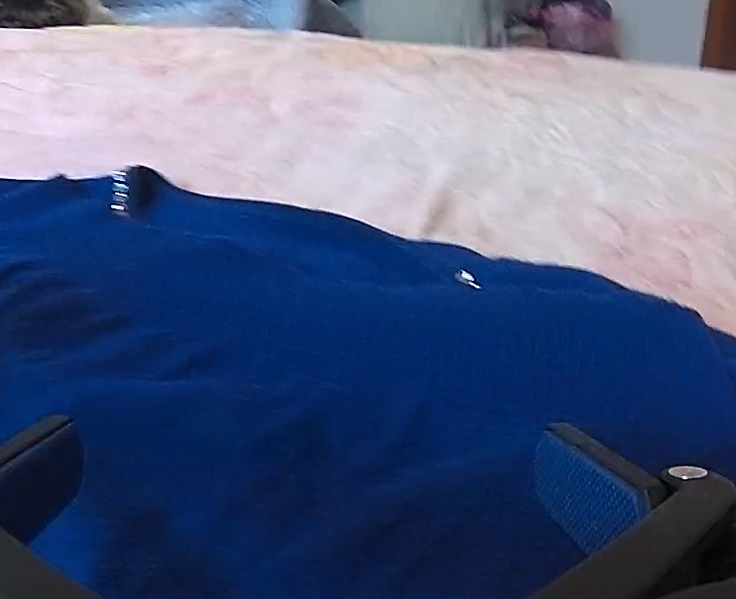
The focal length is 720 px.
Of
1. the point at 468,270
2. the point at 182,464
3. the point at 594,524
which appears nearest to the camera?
the point at 594,524

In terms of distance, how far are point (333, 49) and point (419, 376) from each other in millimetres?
468

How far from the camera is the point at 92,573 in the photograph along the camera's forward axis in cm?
16.4

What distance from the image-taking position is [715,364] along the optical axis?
21.4 cm

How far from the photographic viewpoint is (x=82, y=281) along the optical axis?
25.9 cm

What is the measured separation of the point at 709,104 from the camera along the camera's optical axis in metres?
0.52

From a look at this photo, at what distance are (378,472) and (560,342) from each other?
7.8 cm

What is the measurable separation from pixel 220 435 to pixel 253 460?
0.01 meters

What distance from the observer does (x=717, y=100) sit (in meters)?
0.53

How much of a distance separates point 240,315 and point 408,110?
0.28m

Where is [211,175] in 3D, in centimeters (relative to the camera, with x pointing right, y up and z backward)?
(-8.6, 6.8, -38.7)

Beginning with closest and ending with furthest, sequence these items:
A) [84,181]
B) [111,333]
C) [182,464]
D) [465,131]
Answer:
[182,464]
[111,333]
[84,181]
[465,131]

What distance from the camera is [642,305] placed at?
240 mm

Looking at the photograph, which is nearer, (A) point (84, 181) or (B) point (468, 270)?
(B) point (468, 270)

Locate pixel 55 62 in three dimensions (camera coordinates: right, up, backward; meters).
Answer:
(-0.281, 0.213, -0.583)

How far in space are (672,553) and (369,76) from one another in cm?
51.8

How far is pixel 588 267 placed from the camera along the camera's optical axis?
0.32 metres

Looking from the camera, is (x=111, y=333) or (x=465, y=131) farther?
(x=465, y=131)

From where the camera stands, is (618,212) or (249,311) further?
(618,212)

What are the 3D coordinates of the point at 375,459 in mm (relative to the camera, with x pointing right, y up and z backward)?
(2, -44, -198)

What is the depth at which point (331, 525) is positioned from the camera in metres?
0.18

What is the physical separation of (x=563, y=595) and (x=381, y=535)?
0.381 feet

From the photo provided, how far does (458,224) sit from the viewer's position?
1.138 feet
